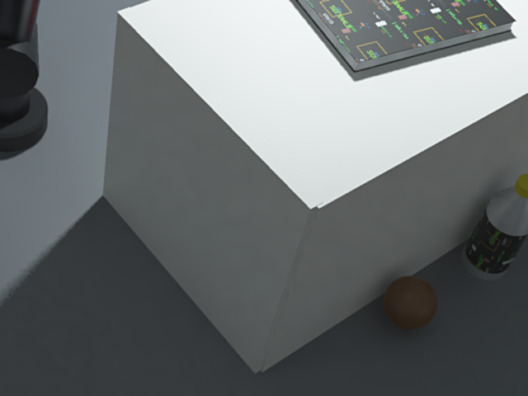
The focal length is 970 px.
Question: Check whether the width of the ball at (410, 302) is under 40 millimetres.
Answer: No.

